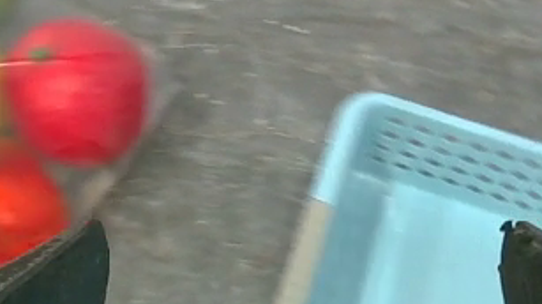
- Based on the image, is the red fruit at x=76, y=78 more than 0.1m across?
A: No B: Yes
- A
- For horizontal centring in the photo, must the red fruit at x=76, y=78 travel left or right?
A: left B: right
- B
